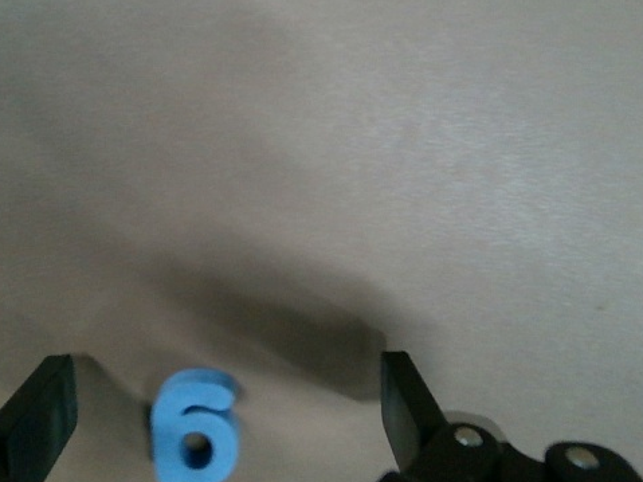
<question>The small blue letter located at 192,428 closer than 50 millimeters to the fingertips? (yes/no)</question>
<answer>yes</answer>
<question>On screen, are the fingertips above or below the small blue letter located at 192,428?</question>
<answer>above</answer>
